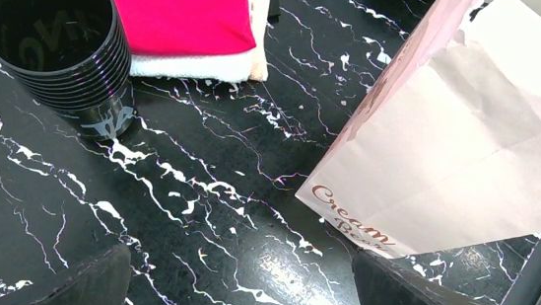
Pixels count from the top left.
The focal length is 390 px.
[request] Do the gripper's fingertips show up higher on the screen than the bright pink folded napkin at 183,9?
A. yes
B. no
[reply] B
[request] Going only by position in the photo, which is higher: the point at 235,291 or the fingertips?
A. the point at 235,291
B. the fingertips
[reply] B
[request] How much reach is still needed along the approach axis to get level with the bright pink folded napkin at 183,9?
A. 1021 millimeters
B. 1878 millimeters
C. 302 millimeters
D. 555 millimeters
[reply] C
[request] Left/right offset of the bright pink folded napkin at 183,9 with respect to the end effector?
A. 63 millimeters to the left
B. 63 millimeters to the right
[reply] A
